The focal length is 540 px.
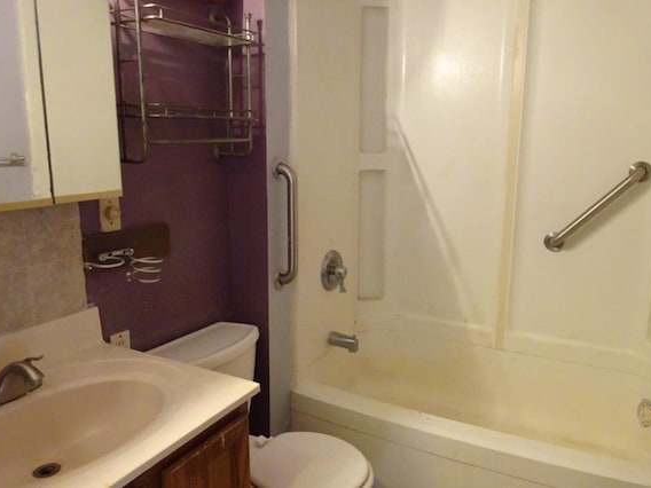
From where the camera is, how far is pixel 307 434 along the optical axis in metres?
1.67

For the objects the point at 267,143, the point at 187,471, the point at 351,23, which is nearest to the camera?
the point at 187,471

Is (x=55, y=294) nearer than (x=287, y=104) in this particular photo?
Yes

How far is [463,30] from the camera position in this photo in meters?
2.05

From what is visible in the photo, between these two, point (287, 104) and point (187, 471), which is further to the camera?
point (287, 104)

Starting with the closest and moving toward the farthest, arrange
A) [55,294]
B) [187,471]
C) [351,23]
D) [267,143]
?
[187,471]
[55,294]
[267,143]
[351,23]

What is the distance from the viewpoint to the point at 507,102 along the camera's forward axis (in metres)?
2.01

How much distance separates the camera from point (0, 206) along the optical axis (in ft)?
3.52

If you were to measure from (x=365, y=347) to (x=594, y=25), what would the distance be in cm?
152

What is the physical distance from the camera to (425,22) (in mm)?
2120

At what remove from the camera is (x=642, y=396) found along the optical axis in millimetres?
1919

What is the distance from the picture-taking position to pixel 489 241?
2127 millimetres

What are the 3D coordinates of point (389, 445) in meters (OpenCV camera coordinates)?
(0.21, 0.65, 1.74)

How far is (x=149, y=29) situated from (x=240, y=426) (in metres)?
1.04

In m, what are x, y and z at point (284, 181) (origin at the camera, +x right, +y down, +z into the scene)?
(-0.13, -0.21, 1.79)

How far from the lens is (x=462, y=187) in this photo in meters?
2.15

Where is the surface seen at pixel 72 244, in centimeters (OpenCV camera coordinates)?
(-63, 0, 136)

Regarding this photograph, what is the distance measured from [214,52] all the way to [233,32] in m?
0.10

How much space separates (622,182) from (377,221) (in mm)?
940

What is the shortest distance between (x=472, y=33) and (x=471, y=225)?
729mm

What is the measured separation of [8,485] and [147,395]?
309 mm

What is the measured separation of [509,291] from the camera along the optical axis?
213cm
